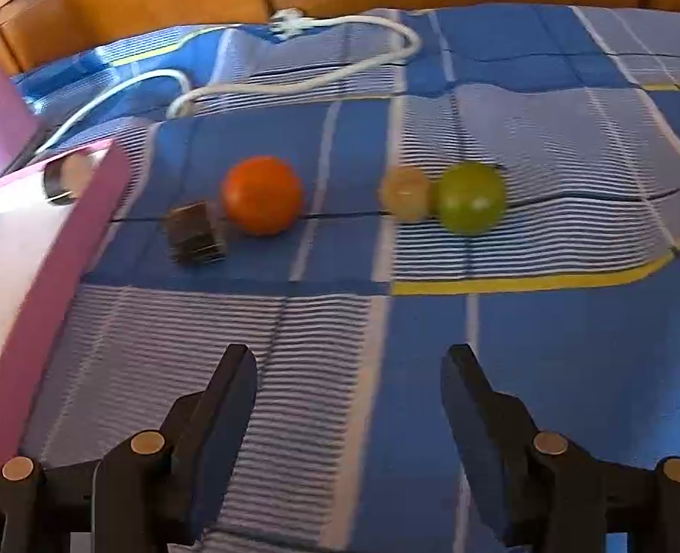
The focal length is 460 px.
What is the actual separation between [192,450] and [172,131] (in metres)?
0.266

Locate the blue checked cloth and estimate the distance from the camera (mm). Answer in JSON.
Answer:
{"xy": [618, 308], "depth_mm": 158}

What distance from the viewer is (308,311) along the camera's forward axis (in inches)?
7.62

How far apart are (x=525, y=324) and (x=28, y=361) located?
22.3 centimetres

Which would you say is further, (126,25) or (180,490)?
(126,25)

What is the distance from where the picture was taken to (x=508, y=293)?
0.578 ft

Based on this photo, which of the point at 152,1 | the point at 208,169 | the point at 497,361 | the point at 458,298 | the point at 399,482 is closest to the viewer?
the point at 399,482

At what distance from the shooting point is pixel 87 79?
17.79 inches

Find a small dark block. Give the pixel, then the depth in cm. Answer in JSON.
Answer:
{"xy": [195, 234], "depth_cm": 20.9}

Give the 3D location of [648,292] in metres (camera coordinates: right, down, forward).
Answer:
(0.126, 0.010, 0.157)

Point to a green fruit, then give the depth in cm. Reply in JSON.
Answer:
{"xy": [471, 197], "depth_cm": 18.5}

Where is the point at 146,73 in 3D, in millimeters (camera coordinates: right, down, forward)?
(-207, -209, 416)

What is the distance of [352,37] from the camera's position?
34.0 centimetres

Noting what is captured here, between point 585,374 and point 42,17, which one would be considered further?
point 42,17

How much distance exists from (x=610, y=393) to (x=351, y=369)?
0.096 metres

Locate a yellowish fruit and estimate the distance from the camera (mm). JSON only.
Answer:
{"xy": [406, 193], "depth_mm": 203}

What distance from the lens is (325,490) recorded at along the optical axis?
0.140 meters

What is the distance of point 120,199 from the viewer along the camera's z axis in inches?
10.93

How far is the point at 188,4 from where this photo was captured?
40.5 centimetres

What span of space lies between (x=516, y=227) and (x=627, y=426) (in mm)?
104

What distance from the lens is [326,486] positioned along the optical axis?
0.141 m
